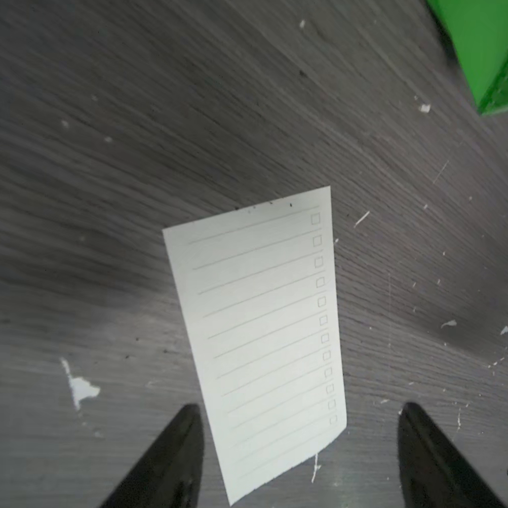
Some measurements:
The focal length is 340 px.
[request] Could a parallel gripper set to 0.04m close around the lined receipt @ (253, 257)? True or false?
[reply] false
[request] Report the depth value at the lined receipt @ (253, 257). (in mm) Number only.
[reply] 134
